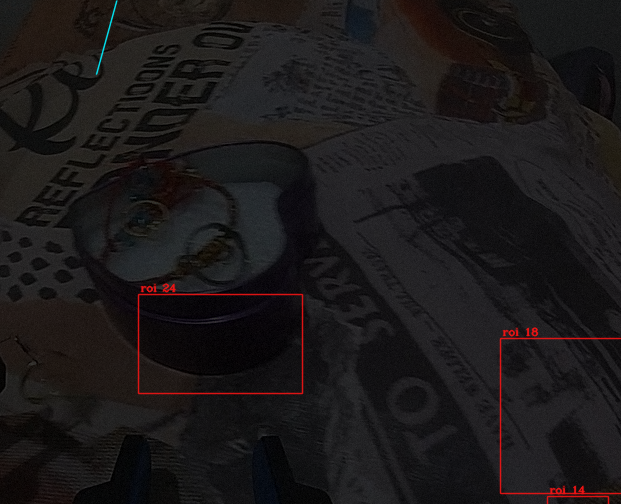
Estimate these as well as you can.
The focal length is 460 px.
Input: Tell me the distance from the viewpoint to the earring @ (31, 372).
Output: Its depth is about 14.4 centimeters.
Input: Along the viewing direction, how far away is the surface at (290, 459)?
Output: Roughly 12.3 centimeters from the viewpoint.
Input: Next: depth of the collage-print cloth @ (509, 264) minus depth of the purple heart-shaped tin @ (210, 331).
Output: by 5.1 centimeters
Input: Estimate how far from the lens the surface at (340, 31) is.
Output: It's about 57.2 centimeters away.
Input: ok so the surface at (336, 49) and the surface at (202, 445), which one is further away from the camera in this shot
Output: The more distant is the surface at (336, 49).
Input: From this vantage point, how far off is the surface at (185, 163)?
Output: The camera is 19.2 centimeters from the surface at (185, 163).
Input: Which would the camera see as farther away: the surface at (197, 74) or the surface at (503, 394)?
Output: It's the surface at (197, 74).
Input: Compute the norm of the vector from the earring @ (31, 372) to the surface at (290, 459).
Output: Roughly 10.2 centimeters in a straight line.
